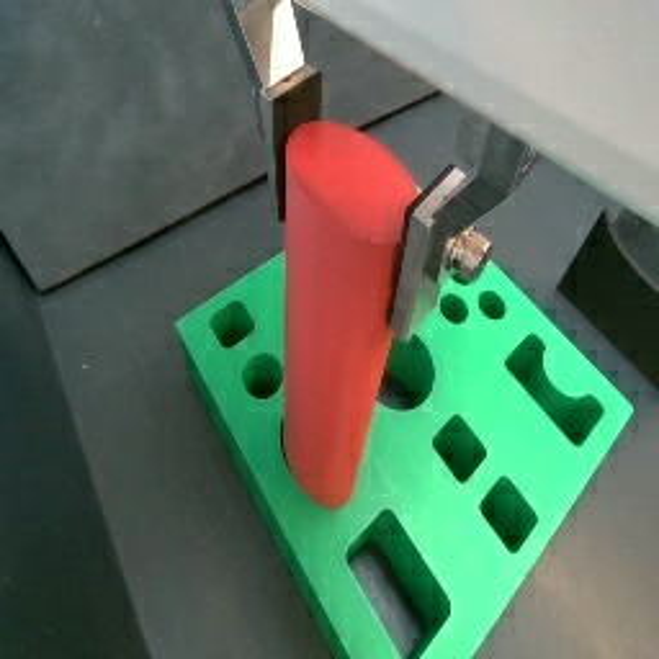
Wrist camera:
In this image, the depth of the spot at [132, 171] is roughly 36.6 centimeters.
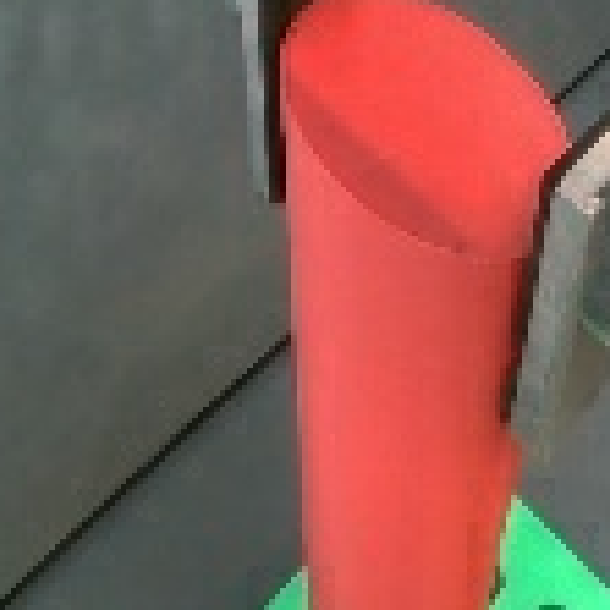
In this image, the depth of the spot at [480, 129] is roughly 13.9 centimeters.
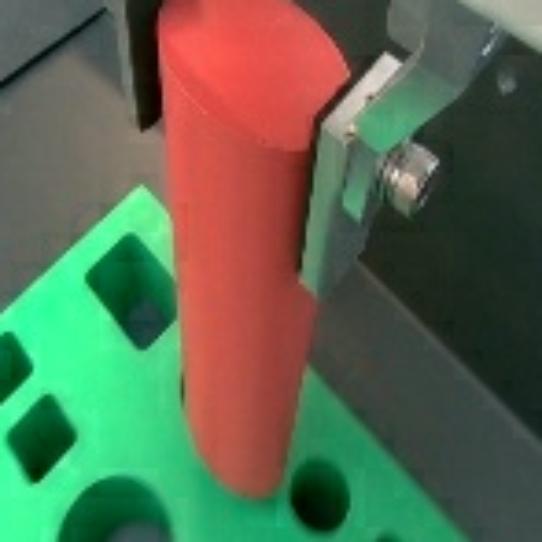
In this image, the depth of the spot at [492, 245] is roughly 30.9 centimeters.
